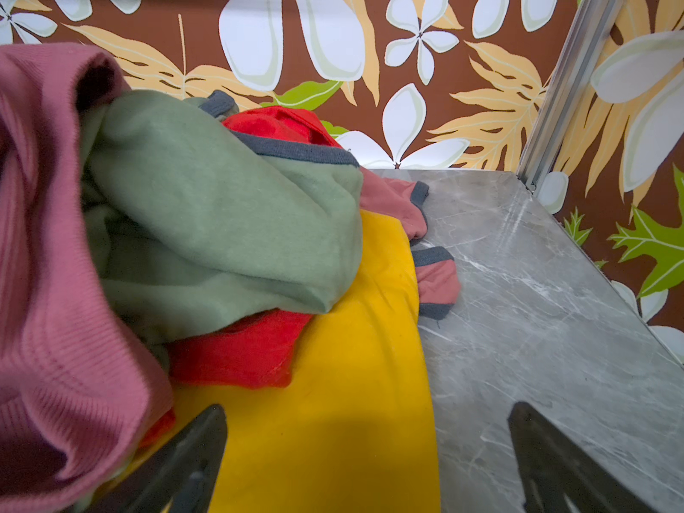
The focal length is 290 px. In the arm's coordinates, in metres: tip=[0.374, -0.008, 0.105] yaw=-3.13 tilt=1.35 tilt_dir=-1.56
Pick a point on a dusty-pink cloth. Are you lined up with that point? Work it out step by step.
Dusty-pink cloth: at (63, 389)
Spot straight below the gripper: (359, 487)
Offset right in the picture ≈ -0.092 m
Offset up in the picture ≈ 0.003 m
Picture right, in the arm's axes = (cos(yaw), sin(yaw)) = (cos(-3.13), sin(-3.13)) = (-1.000, -0.012)
Picture up, in the arm's axes = (-sin(yaw), cos(yaw)) = (0.012, -1.000)
Move = offset right × picture right + offset up × picture up = -0.092 × (-1.000, -0.012) + 0.003 × (0.012, -1.000) = (0.092, -0.002) m
Target = tip + move = (0.374, -0.008) + (0.092, -0.002) = (0.466, -0.010) m
Distance to move = √(0.092² + (-0.002)²) = 0.092 m
Lined up (within 0.02 m)? 0.092 ≥ 0.02, so no
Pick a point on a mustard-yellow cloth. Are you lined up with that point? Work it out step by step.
Mustard-yellow cloth: at (331, 442)
Spot straight below the gripper: (359, 487)
Offset right in the picture ≈ -0.015 m
Offset up in the picture ≈ 0.017 m
Picture right, in the arm's axes = (cos(yaw), sin(yaw)) = (cos(-3.13), sin(-3.13)) = (-1.000, -0.012)
Picture up, in the arm's axes = (-sin(yaw), cos(yaw)) = (0.012, -1.000)
Move = offset right × picture right + offset up × picture up = -0.015 × (-1.000, -0.012) + 0.017 × (0.012, -1.000) = (0.015, -0.017) m
Target = tip + move = (0.374, -0.008) + (0.015, -0.017) = (0.389, -0.025) m
Distance to move = √(0.015² + (-0.017)²) = 0.023 m
Lined up (within 0.02 m)? 0.023 ≥ 0.02, so no
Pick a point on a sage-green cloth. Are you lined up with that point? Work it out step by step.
Sage-green cloth: at (225, 232)
Spot straight below the gripper: (359, 487)
Offset right in the picture ≈ -0.071 m
Offset up in the picture ≈ 0.081 m
Picture right, in the arm's axes = (cos(yaw), sin(yaw)) = (cos(-3.13), sin(-3.13)) = (-1.000, -0.012)
Picture up, in the arm's axes = (-sin(yaw), cos(yaw)) = (0.012, -1.000)
Move = offset right × picture right + offset up × picture up = -0.071 × (-1.000, -0.012) + 0.081 × (0.012, -1.000) = (0.072, -0.080) m
Target = tip + move = (0.374, -0.008) + (0.072, -0.080) = (0.446, -0.088) m
Distance to move = √(0.072² + (-0.080)²) = 0.108 m
Lined up (within 0.02 m)? 0.108 ≥ 0.02, so no
